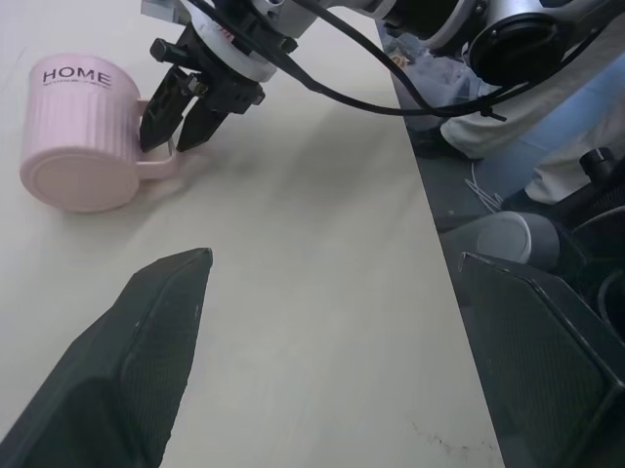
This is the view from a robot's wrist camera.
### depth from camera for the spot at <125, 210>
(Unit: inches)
11.6 in or so.

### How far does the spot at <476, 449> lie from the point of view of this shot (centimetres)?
It's 21.8 cm away.

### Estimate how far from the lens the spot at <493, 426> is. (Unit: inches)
About 9.0 in.

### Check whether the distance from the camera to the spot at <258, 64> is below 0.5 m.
yes

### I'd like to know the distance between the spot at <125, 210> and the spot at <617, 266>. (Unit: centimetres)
roughly 40.7 cm

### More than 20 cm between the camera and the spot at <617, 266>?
yes

